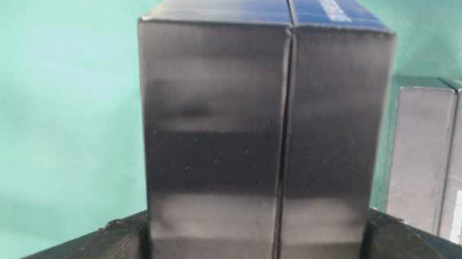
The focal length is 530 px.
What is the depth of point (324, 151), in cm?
10.9
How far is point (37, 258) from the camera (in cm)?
10.5
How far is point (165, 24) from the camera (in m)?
0.094
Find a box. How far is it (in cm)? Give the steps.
Location: (261, 183)
Edges: (147, 184), (371, 184)
Span in pixels = 371 - 147 = 224 px
Actual span: about 4.7 cm
Depth = focal length * actual span / span in pixels = 530 * 4.7 / 224 = 11.1 cm
